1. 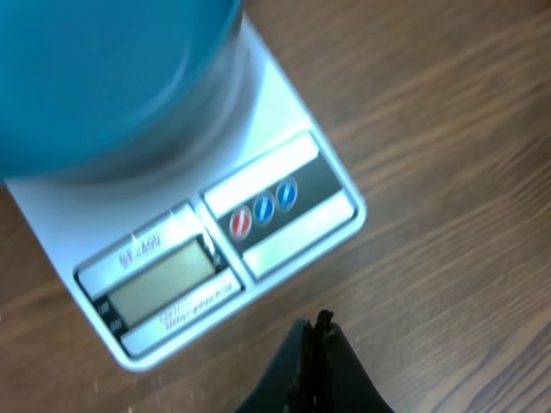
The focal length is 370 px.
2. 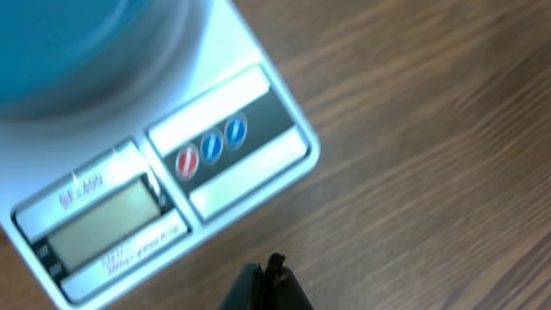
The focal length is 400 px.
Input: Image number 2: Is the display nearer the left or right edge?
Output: left
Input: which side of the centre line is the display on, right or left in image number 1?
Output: left
